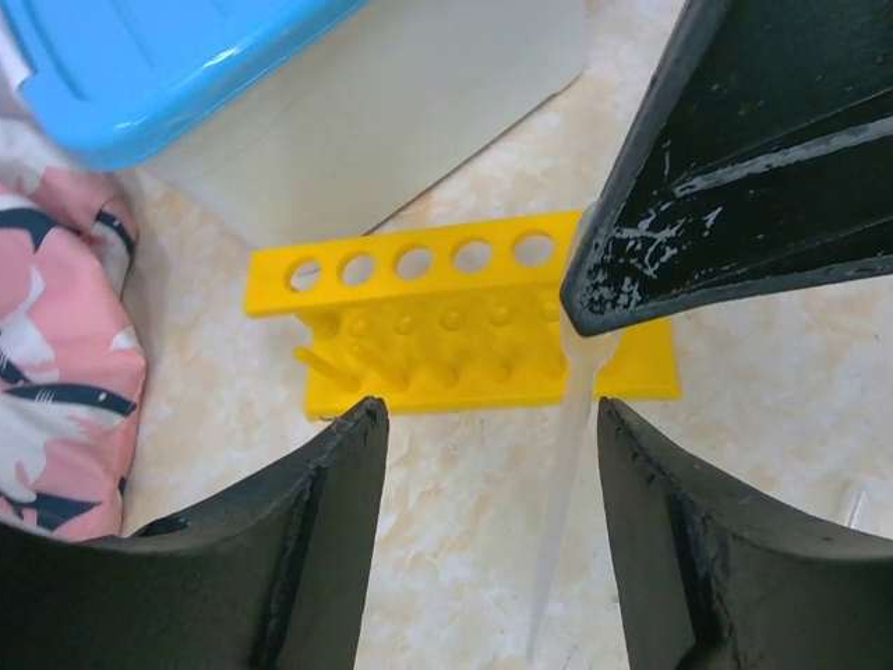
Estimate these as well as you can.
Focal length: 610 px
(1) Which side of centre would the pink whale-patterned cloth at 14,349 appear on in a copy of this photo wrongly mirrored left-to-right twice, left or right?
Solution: Left.
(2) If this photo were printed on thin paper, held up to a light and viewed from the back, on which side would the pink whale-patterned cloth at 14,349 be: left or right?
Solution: Right.
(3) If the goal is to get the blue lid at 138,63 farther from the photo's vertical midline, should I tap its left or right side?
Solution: Right.
